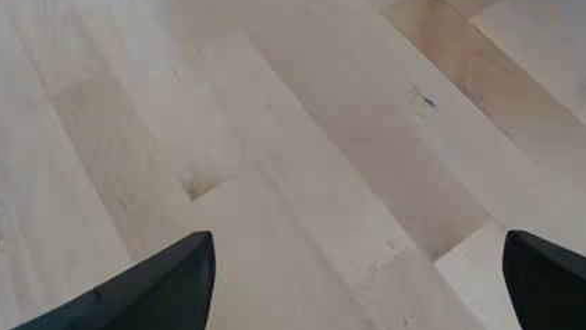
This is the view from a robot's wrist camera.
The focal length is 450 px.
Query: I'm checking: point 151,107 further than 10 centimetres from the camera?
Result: yes
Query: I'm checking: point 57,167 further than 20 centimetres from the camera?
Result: yes
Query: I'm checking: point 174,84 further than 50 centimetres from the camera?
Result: no
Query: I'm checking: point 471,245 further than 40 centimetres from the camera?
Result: no
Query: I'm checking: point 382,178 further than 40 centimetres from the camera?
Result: no
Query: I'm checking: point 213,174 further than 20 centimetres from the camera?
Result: yes
